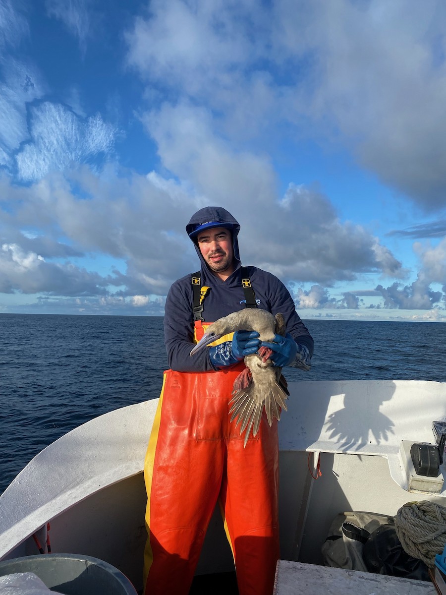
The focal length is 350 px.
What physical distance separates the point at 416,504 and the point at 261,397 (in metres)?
1.83

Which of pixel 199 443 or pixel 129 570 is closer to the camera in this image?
pixel 199 443

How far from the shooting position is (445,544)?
253 centimetres

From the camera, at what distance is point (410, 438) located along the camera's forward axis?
155 inches

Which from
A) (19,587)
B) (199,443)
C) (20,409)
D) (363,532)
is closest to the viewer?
(19,587)

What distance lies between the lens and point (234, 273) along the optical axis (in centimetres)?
366

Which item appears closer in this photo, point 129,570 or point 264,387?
point 264,387

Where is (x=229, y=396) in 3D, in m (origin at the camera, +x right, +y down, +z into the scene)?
(0.06, 0.88, 3.09)

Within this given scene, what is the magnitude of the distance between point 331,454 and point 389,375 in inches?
982

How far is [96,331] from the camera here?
257 feet

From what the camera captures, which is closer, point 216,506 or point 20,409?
point 216,506

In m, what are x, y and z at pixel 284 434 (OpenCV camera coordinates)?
(0.71, 1.58, 4.00)

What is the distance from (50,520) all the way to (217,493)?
4.54 ft

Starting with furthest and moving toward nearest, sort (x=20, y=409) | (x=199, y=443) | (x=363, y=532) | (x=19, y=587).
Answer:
(x=20, y=409)
(x=363, y=532)
(x=199, y=443)
(x=19, y=587)

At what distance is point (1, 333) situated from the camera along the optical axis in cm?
6831

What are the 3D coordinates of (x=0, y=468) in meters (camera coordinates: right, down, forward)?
(-6.55, 5.04, 10.23)

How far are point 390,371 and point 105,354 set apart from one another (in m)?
27.6

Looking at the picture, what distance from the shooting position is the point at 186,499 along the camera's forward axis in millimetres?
3016

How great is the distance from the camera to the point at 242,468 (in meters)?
3.10

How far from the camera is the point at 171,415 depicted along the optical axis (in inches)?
123

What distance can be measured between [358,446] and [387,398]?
847 mm

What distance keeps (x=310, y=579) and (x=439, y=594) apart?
0.69 m

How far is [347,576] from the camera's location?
2.06 m
